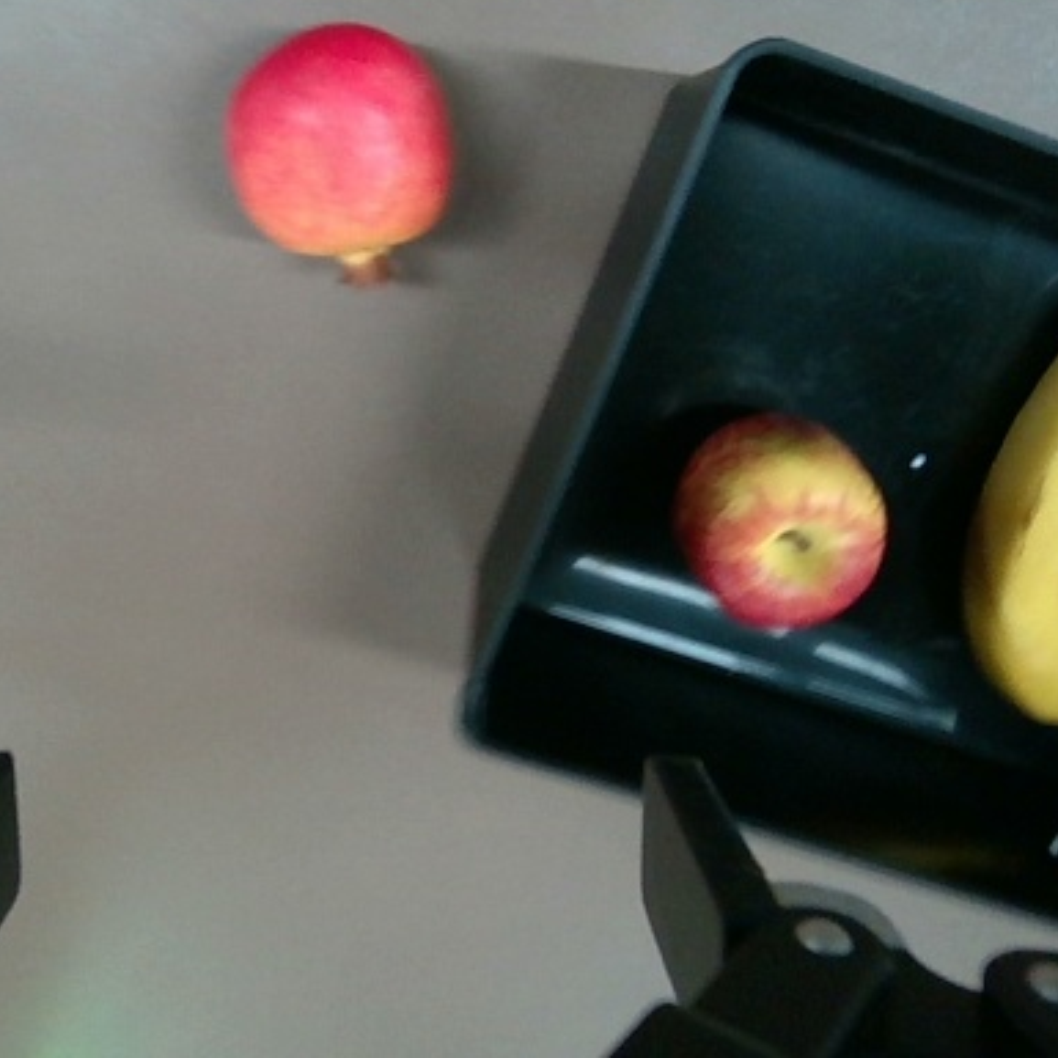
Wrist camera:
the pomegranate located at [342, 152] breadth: 7.5 centimeters.
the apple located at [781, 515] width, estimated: 7.0 centimeters.
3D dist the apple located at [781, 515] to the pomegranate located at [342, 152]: 19.3 centimeters.
